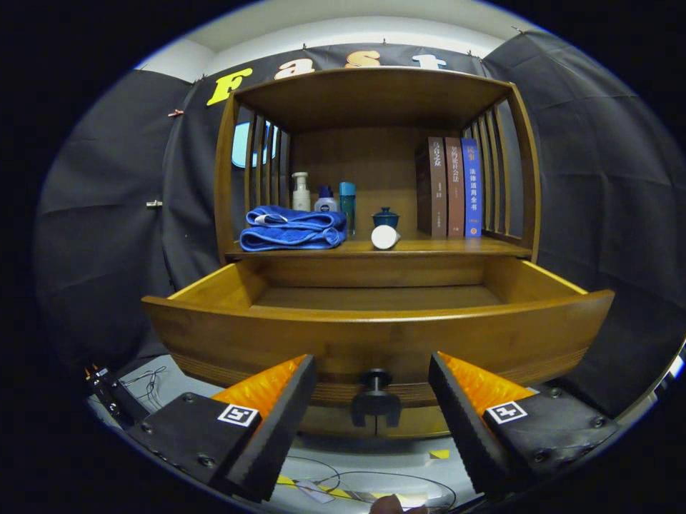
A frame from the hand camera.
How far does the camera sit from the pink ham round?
There isn't a pink ham round in this view.
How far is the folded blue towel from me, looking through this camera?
about 39.0cm
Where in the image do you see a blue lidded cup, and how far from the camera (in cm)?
(385, 217), 55.1cm
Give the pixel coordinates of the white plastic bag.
I can't see the white plastic bag here.
